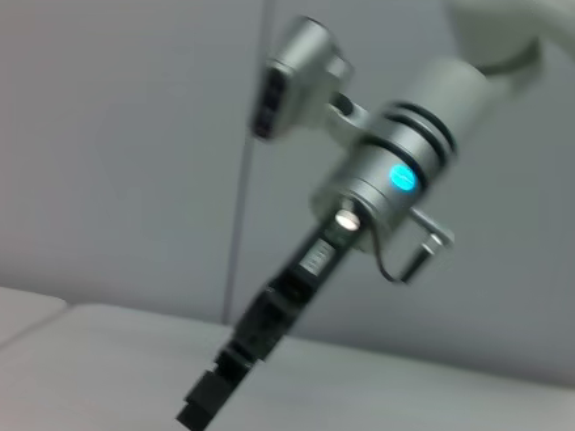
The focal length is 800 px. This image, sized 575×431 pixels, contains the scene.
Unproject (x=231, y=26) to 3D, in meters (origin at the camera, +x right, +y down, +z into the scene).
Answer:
(-0.055, -0.186, 0.785)

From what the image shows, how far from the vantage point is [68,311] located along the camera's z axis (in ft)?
2.67

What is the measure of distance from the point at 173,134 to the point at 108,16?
5.28 inches

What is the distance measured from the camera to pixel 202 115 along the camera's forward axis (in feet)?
2.64

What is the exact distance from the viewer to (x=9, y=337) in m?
0.72

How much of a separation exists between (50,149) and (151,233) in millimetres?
138

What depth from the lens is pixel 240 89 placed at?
79.4 centimetres

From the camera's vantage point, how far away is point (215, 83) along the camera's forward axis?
797 mm

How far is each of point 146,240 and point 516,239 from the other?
37.6 centimetres

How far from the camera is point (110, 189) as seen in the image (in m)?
0.83

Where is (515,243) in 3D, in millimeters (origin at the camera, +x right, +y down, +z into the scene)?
(222, 27, 782)

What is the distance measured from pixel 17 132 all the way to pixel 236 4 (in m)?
0.27

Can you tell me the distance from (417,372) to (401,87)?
275 mm

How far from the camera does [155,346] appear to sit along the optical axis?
745 millimetres

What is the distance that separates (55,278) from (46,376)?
0.23 meters

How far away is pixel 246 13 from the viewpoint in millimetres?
780

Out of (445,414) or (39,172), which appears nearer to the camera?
(445,414)

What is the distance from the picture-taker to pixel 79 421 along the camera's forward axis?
0.58 m

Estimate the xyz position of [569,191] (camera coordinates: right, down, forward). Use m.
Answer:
(0.267, -0.022, 0.766)

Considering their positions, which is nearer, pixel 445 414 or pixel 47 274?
pixel 445 414
